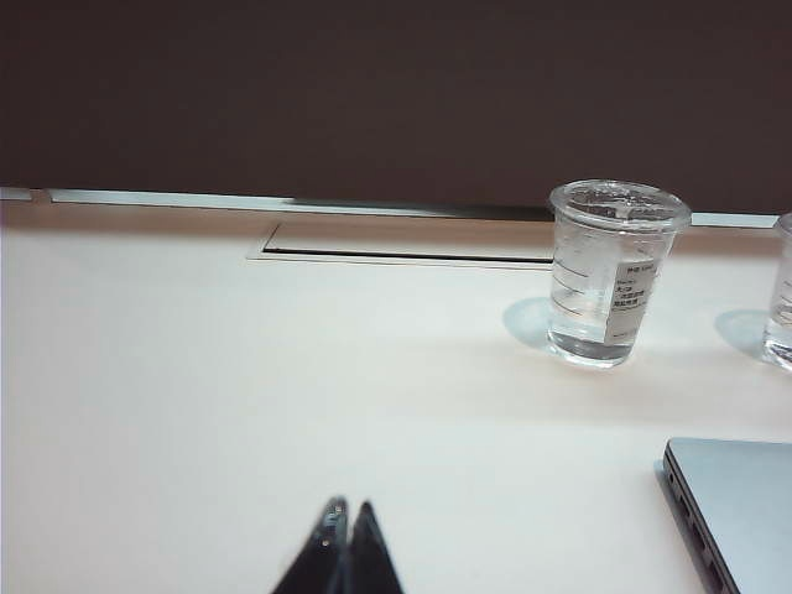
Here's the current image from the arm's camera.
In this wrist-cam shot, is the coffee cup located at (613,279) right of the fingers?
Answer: yes
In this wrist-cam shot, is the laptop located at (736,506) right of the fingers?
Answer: yes
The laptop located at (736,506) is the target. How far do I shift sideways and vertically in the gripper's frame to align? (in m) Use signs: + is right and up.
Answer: 0.176, -0.153
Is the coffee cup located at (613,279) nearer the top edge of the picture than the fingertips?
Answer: yes
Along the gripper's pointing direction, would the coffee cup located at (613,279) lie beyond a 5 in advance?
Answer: yes
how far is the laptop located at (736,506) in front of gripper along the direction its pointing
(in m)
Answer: 0.137
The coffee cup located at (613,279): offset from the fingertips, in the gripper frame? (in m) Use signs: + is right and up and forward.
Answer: 0.149, -0.097, 0.283
